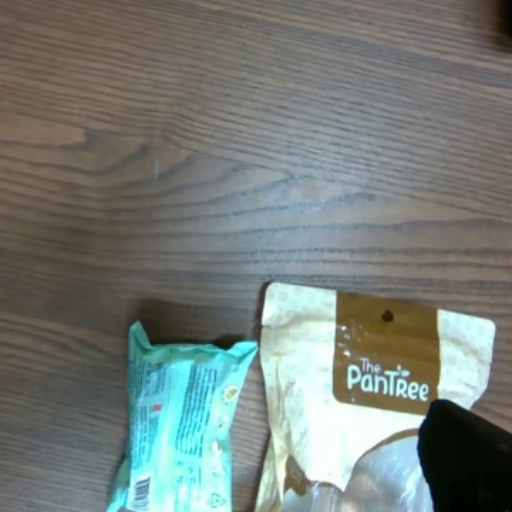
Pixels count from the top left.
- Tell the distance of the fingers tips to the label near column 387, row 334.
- 21.9 centimetres
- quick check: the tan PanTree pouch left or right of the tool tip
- right
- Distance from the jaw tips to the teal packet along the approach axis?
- 13.8 centimetres
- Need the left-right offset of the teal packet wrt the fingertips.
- 0.7 centimetres left
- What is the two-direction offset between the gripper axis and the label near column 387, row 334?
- 11.6 centimetres right, then 9.4 centimetres down
